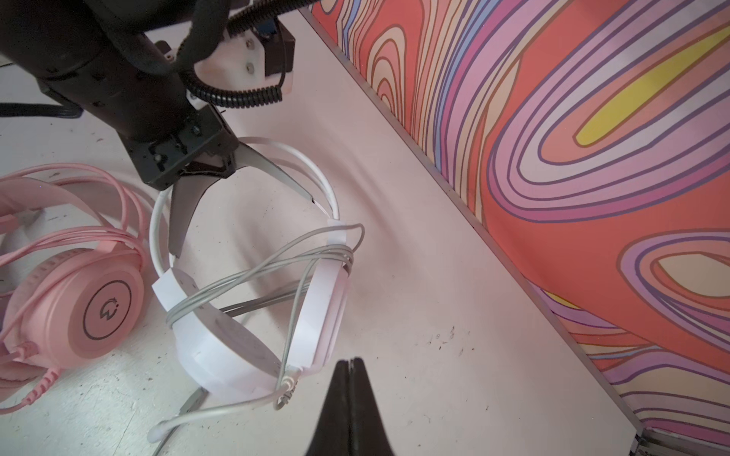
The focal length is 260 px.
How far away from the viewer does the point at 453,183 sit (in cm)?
49.4

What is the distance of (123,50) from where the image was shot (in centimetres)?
13.0

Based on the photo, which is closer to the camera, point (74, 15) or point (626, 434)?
point (74, 15)

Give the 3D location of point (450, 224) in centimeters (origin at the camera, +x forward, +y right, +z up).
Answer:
(44.6, 17.5, 0.4)

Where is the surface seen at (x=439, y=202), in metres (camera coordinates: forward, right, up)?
(0.454, 0.158, 0.040)

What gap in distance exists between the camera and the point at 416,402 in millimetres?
338

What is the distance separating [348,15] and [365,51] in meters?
0.07

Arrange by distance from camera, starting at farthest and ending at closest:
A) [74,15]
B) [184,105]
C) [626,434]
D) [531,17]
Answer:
[626,434] > [531,17] > [184,105] > [74,15]

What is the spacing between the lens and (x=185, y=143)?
0.18 metres

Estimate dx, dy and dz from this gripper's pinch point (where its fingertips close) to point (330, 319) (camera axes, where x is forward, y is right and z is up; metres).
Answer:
(0.101, -0.014, -0.016)

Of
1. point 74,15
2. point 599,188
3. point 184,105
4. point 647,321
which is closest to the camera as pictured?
point 74,15

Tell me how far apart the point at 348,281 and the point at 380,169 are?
0.27m

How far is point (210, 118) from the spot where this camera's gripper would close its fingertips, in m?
0.19

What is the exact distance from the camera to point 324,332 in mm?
190

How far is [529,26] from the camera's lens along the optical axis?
1.005ft

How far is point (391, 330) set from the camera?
0.36 metres

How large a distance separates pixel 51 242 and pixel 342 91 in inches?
17.39

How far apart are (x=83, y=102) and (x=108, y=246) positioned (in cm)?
16.6

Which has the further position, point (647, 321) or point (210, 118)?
point (647, 321)

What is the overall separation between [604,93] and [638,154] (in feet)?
0.24

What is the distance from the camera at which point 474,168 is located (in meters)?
0.45

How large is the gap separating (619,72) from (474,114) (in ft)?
0.52

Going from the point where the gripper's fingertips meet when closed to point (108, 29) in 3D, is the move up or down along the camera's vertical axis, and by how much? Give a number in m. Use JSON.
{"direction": "up", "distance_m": 0.136}

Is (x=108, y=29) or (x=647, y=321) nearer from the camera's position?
(x=108, y=29)

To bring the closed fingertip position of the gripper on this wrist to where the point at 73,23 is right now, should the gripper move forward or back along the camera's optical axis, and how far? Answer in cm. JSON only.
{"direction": "forward", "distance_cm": 2.4}

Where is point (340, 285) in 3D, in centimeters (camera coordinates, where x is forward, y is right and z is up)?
(20.7, -0.8, -4.5)

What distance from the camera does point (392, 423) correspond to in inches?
12.73
